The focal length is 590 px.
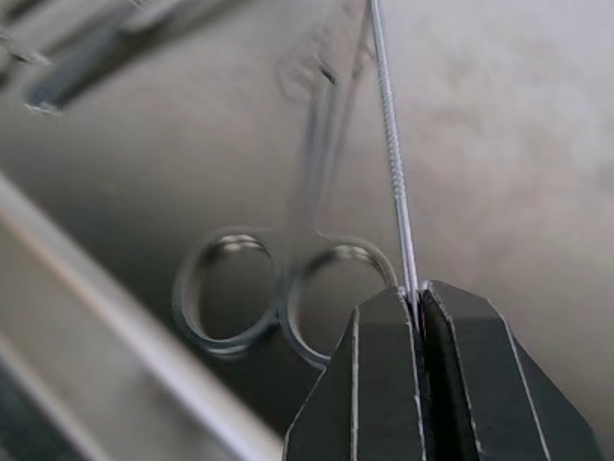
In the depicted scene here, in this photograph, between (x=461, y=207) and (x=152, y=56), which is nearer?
(x=461, y=207)

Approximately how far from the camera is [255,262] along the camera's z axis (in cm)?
12.7

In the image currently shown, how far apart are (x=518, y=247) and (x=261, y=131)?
0.07m

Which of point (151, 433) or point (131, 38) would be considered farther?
point (131, 38)

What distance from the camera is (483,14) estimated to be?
157 millimetres

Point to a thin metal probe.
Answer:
(387, 121)

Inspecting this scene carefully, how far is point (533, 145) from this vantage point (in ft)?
0.44

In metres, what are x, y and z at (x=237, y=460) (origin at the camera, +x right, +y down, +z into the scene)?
(-0.013, 0.043, 0.110)

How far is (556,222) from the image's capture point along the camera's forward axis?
4.89 inches

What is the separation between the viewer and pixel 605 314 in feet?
0.37

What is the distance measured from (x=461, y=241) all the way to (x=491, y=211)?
0.01 meters

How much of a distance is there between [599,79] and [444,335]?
101 mm

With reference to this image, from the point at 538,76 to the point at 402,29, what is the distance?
37 mm

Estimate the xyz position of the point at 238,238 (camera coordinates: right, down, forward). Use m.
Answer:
(-0.015, 0.002, 0.131)

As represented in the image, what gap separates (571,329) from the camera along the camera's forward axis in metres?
0.11

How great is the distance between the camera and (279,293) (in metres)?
0.12

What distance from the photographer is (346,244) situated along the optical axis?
0.414 ft

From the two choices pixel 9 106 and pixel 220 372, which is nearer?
pixel 220 372
